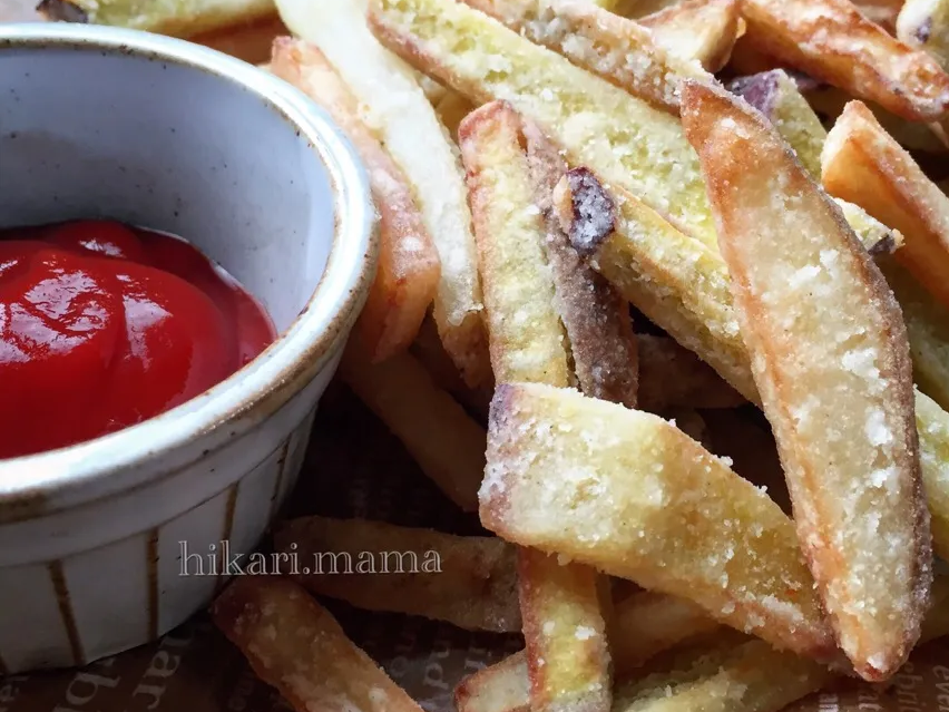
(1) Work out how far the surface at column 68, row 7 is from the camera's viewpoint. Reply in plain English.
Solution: It's roughly 249 mm from the lens.
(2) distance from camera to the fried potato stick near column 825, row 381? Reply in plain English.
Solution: Somewhere near 187 mm.
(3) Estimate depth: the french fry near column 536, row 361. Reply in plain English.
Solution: Estimated at 201 mm.
